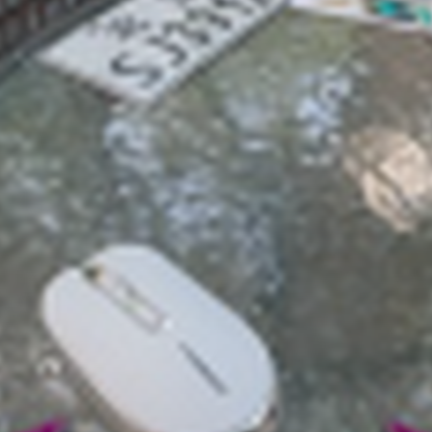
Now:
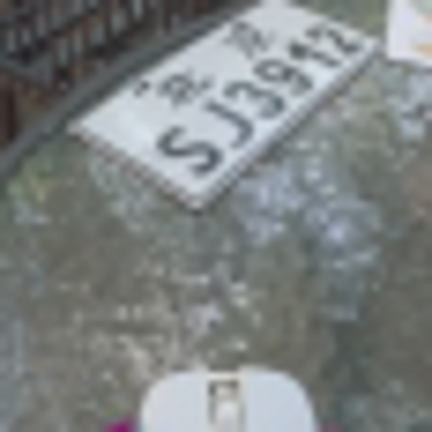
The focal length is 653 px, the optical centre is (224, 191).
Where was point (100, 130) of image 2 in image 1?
[57, 60]
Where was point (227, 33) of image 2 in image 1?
out of view
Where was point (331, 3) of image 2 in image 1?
out of view
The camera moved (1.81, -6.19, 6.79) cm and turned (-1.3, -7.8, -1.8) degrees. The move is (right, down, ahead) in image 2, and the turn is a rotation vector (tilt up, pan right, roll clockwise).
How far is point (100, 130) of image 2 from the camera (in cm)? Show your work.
In image 1: (57, 60)
Lens distortion: too large to triangulate
Depth ≈ 33.0 cm
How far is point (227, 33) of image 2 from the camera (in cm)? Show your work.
In image 1: out of view, so can't triangulate
Depth ≈ 39.3 cm
